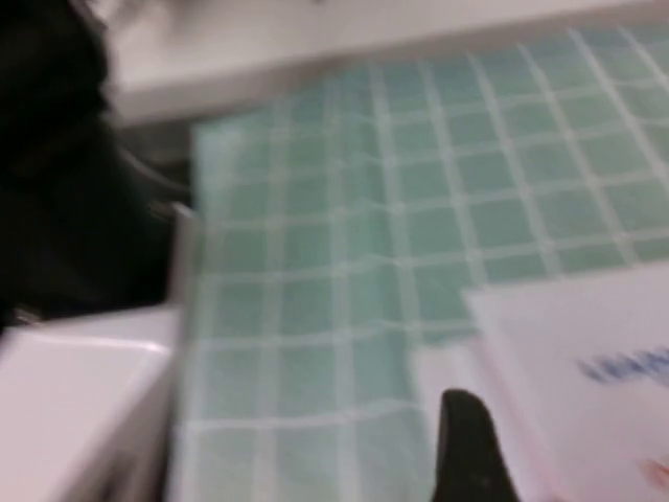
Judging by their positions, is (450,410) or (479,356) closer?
(450,410)

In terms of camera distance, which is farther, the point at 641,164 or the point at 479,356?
the point at 641,164

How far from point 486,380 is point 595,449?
3.9cm

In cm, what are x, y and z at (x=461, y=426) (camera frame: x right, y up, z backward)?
(2.0, -2.5, -9.6)

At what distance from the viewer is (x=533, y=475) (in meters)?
0.176

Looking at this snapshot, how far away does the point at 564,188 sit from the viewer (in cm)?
39.8

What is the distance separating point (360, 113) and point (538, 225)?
6.72 inches

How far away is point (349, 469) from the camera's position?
27.2 centimetres

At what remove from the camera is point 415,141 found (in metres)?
0.456

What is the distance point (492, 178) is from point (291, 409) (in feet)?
0.699

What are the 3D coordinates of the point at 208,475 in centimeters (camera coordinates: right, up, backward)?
(-5.1, -9.5, -27.8)

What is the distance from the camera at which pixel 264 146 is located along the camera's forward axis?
462 mm

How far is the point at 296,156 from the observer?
44.8 cm

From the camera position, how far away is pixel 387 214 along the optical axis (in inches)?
15.71

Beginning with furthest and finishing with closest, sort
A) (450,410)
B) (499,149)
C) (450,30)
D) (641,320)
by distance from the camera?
(450,30) → (499,149) → (641,320) → (450,410)

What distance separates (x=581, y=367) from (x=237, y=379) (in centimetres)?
17.5

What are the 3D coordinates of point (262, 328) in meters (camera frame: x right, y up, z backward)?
(-0.034, -0.038, -0.338)

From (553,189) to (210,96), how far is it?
29.6 cm

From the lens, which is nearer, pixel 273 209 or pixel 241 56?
pixel 273 209

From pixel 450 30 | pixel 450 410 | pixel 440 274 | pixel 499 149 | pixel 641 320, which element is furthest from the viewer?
pixel 450 30

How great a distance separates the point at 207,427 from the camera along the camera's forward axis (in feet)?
0.967

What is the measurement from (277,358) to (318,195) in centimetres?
13.3

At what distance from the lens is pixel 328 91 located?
0.506 metres
